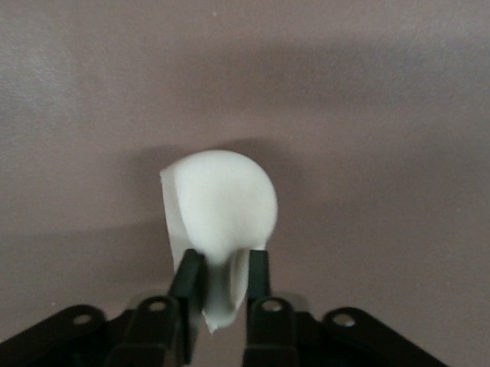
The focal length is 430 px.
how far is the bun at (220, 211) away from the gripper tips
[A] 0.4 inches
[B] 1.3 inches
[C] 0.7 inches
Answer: B
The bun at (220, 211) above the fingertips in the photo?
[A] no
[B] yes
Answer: B
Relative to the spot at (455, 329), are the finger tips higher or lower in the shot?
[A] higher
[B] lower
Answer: A
